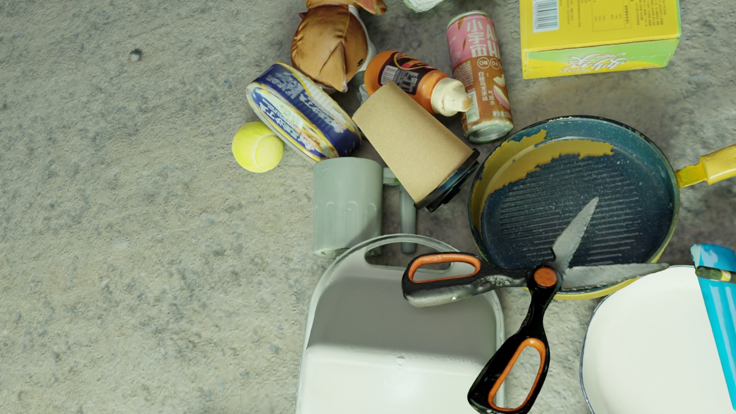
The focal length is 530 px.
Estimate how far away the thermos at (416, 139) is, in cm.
58.0
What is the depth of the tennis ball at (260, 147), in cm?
68.0
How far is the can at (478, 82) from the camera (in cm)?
61.7
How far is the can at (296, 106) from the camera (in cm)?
64.3
